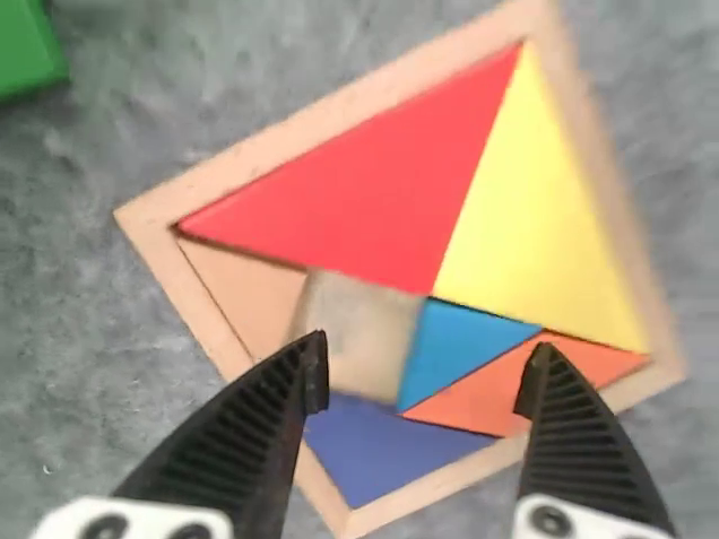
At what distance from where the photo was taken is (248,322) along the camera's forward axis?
14.9 centimetres

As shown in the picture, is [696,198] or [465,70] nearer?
[465,70]

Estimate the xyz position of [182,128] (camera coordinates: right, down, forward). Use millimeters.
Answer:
(-47, -37, 135)

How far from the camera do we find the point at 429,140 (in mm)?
136

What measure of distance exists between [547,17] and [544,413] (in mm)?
98

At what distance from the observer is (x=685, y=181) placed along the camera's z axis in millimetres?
154

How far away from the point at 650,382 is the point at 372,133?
115 mm

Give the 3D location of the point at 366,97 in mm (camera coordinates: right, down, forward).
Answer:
(2, -44, 132)

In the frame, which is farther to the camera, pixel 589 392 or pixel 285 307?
pixel 285 307

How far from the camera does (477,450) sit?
6.34 inches

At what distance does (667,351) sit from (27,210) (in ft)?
0.62

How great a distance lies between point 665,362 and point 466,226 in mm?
79

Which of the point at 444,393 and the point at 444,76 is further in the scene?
the point at 444,393

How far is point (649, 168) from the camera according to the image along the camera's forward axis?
0.499 ft

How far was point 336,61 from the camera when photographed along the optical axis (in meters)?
0.14

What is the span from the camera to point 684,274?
16.2 centimetres

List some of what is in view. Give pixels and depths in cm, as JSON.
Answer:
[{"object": "big red triangle", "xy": [361, 214], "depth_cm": 13.9}, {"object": "little light-blue triangle", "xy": [456, 349], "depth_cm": 15.1}, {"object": "yellow triangle", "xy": [542, 235], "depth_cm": 14.5}]

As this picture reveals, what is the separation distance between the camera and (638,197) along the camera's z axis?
6.06 inches
